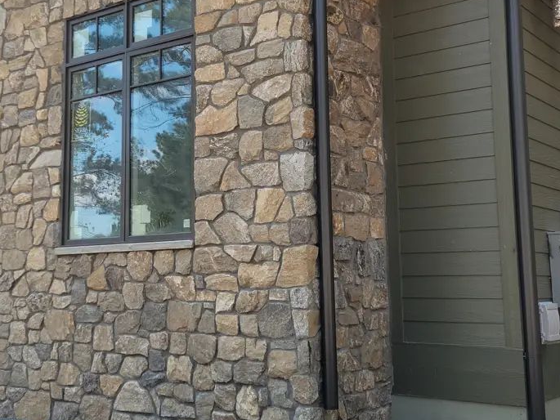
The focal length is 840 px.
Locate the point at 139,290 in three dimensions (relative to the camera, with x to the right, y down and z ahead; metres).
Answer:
(-0.98, 0.56, 5.84)

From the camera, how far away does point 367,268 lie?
5.63 m

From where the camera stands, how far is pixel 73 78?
6.54m

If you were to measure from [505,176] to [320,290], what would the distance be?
1453mm

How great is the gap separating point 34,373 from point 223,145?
250 cm

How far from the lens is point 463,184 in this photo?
5660 millimetres

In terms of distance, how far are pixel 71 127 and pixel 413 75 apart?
2.67 m

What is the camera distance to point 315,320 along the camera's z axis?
5041 mm

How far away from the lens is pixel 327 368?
5001 millimetres

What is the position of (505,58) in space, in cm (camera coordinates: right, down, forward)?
(148, -100, 553)

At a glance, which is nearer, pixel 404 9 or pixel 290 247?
pixel 290 247

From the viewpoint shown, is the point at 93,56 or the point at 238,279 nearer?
the point at 238,279

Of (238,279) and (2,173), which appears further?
(2,173)

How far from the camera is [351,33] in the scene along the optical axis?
5694mm

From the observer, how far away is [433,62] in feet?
19.2

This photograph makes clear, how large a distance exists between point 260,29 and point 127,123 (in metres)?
1.38

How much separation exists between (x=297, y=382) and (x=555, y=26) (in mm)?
3041

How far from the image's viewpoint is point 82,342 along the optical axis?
618 cm

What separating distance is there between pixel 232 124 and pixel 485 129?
1.67m

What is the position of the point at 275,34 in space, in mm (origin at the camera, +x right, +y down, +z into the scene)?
(-27, -1112, 5260)

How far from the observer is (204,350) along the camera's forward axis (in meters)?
5.45
